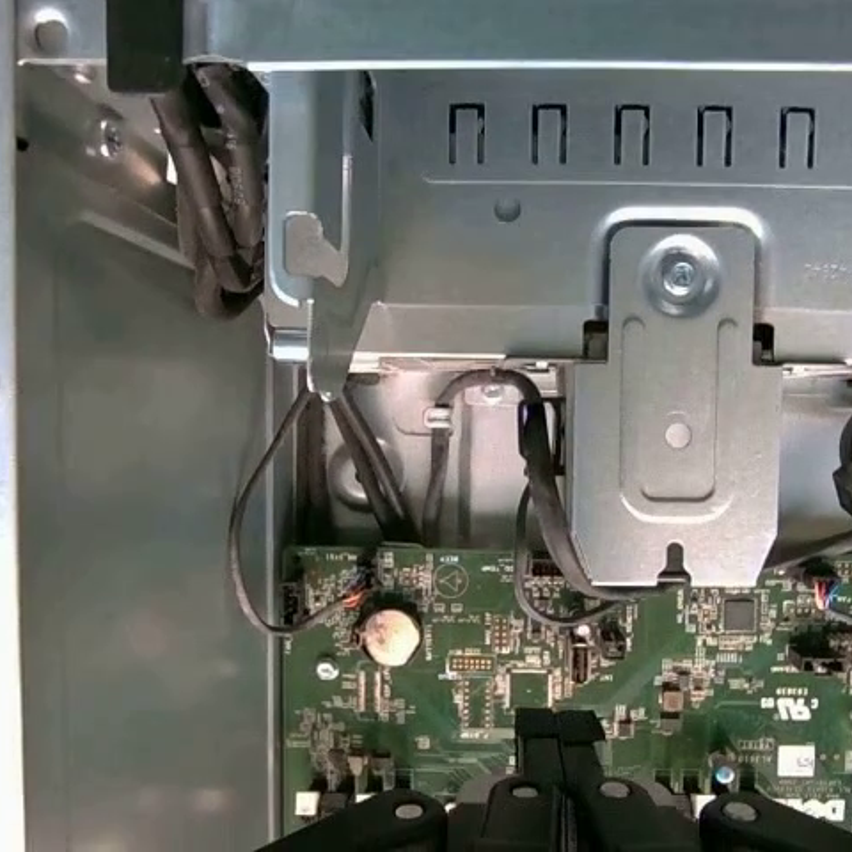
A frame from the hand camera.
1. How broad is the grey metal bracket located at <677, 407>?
0.049 metres
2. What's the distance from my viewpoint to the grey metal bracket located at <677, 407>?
0.162 metres
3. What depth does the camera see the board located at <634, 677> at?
0.249 metres
